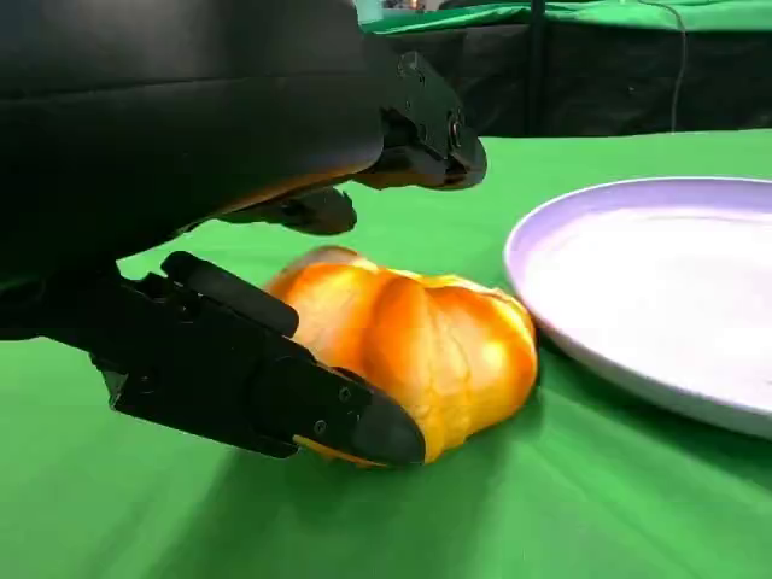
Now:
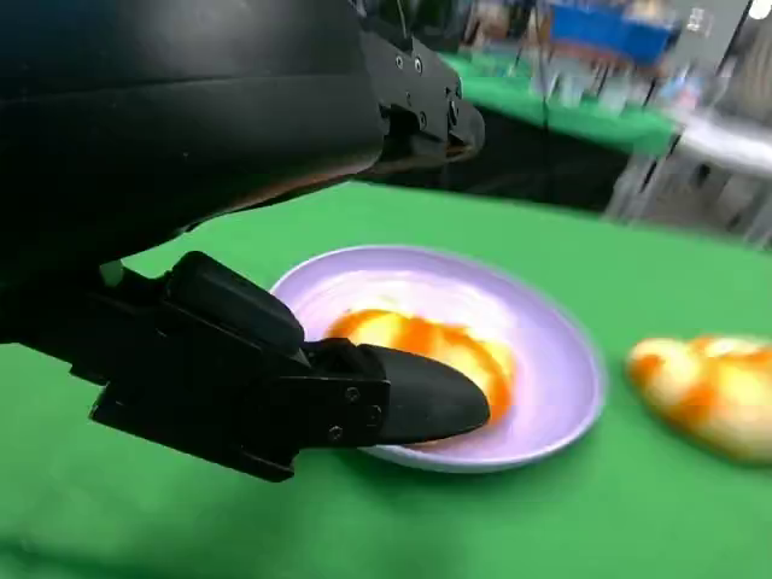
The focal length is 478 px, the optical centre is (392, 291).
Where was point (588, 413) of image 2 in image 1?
out of view
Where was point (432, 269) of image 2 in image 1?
[710, 199]
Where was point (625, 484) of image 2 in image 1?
out of view
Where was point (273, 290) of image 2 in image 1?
[513, 232]
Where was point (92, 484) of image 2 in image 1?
hidden
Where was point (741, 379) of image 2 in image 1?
out of view
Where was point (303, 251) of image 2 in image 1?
[531, 205]
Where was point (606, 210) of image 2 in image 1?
out of view
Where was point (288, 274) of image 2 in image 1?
[528, 216]
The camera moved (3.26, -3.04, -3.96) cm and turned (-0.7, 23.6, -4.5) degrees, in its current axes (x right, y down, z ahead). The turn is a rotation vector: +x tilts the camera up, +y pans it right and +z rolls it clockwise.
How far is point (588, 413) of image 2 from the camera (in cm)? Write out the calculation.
Match in image 1: out of view, so can't triangulate
Depth: about 23.9 cm
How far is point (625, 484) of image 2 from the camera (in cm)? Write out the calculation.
Match in image 1: out of view, so can't triangulate
Depth: about 23.3 cm
